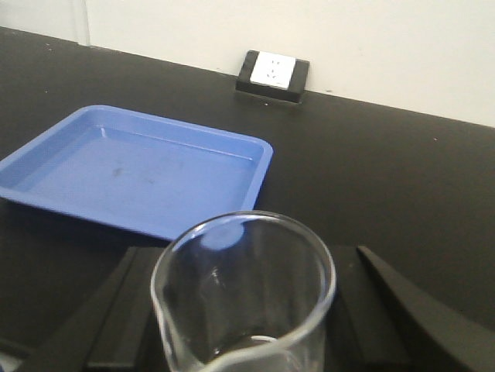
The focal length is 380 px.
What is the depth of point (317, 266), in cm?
10.7
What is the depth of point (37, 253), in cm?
41.9
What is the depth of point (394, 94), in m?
0.867
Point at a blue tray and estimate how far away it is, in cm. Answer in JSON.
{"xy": [128, 170], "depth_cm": 56.0}
